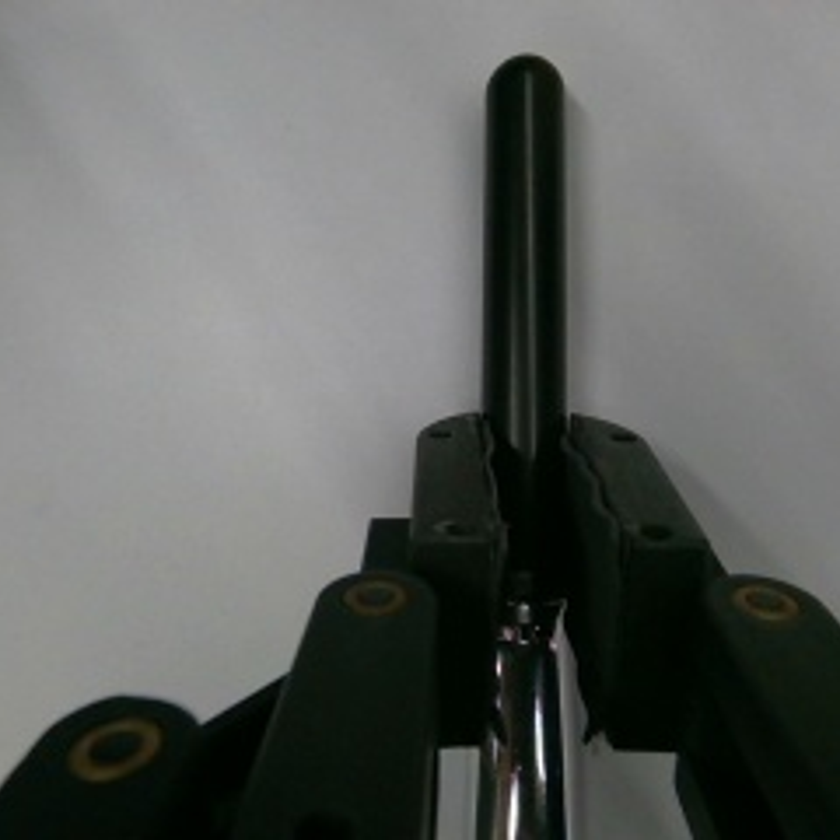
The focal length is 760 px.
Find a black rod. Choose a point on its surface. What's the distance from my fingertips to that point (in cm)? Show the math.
Where the fingertips would meet: at (507, 464), depth ≈ 11.2 cm
Black rod: at (523, 166), depth ≈ 9.2 cm
Ahead = object depth - fingertip depth = 9.2 - 11.2 = -2.0 cm
Right of the fingertips ≈ 0.0 cm
Down from the fingertips ≈ -3.7 cm
Total distance = √(ahead² + right² + down²) = √((-2.0)² + 0.0² + (-3.7)²) = 4.2 cm
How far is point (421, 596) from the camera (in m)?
0.07
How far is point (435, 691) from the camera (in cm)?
6.0
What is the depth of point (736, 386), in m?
0.12
